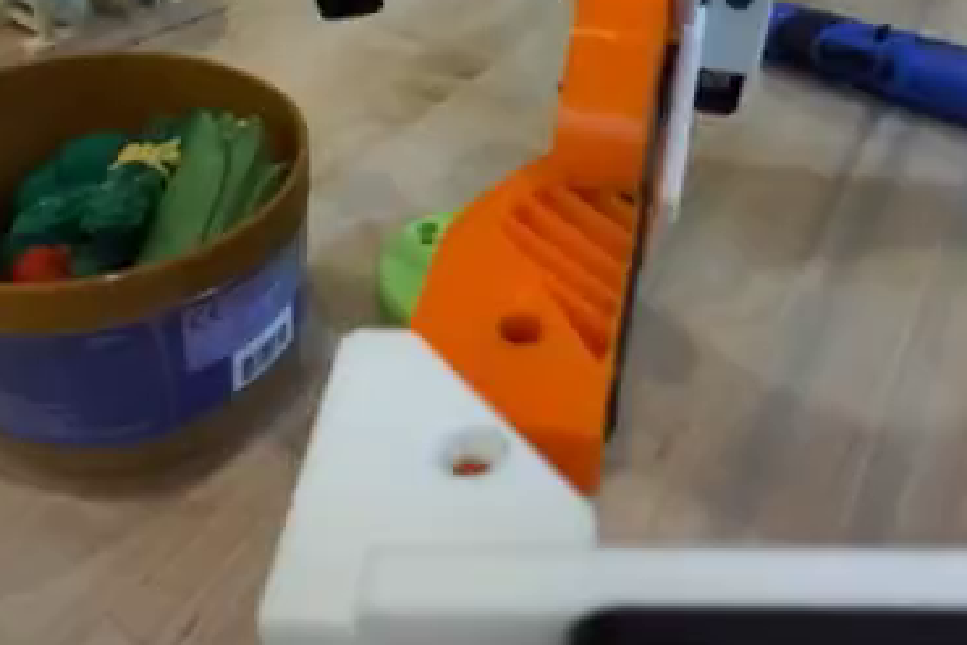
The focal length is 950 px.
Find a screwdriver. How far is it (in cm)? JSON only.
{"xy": [963, 85], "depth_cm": 57.4}
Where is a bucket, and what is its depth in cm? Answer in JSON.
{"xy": [113, 368], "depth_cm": 26.4}
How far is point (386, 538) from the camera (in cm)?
9.3
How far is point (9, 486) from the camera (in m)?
0.32
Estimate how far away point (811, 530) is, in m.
0.34
